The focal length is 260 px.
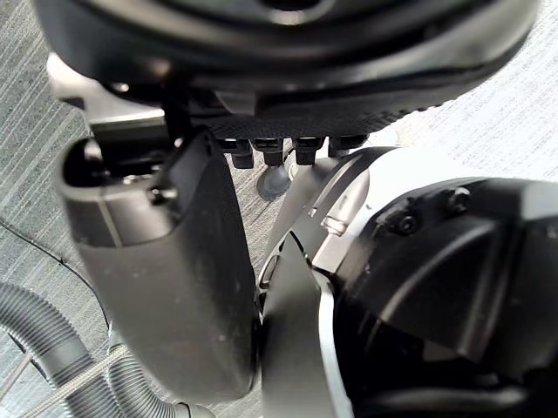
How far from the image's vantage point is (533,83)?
0.56m

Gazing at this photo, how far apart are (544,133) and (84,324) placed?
1173mm

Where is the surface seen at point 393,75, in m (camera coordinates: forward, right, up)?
(0.049, 0.020, 0.025)

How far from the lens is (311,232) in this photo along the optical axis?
0.363 ft

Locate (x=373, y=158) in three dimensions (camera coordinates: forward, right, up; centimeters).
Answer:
(11.1, 3.8, 2.3)

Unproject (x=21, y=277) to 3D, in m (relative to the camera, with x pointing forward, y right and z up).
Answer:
(0.626, -0.633, -0.156)

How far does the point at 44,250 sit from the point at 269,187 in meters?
0.55

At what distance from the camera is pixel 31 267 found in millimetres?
622

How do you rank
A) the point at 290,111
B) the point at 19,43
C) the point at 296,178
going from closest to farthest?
the point at 290,111 → the point at 296,178 → the point at 19,43

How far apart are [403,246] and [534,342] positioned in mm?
39

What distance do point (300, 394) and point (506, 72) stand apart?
755 mm

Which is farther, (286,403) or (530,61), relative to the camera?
(530,61)

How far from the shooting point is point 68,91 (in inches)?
1.78

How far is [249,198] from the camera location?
60.2 cm

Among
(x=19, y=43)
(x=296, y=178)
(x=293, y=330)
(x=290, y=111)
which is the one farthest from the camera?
(x=19, y=43)

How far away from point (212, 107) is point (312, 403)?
0.249 feet

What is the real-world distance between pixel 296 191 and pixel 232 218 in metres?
0.10

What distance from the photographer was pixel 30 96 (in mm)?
545

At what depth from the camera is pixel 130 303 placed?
4.8 centimetres

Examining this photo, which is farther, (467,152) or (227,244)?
(467,152)

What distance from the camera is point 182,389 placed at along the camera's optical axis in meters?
0.06

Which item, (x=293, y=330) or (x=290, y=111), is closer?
(x=290, y=111)

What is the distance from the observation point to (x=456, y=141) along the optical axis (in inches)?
22.89
